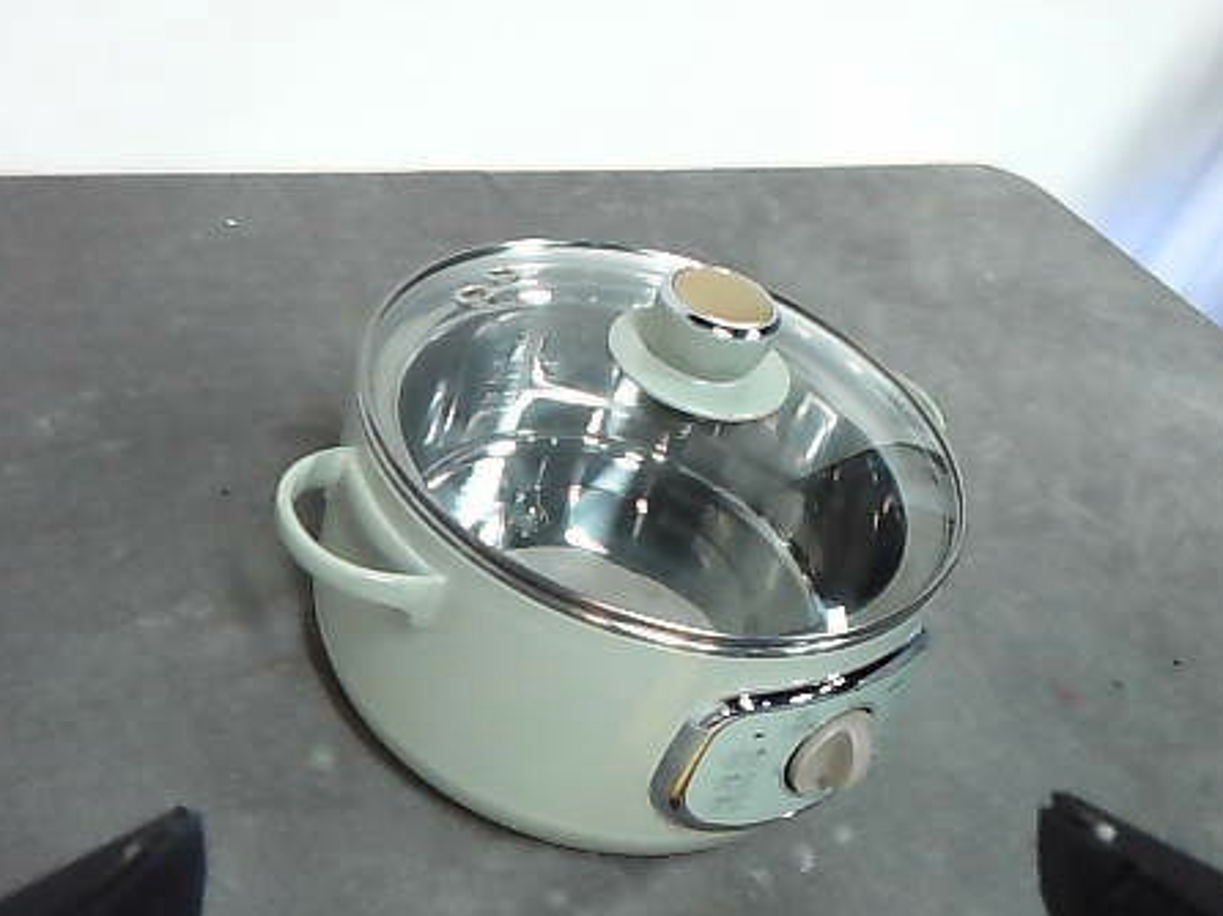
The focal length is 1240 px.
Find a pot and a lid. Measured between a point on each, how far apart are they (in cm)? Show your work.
Pot: at (632, 549), depth ≈ 58.7 cm
Lid: at (788, 505), depth ≈ 56.6 cm
Difference across the image ≈ 7.4 cm
Depth difference = 58.7 − 56.6 = 2.1 cm
Total distance = √(difference across the image² + depth difference²) = √(7.4² + 2.1²) = 7.7 cm
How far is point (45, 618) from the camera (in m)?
0.502
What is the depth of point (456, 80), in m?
0.825
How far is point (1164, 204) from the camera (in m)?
1.380
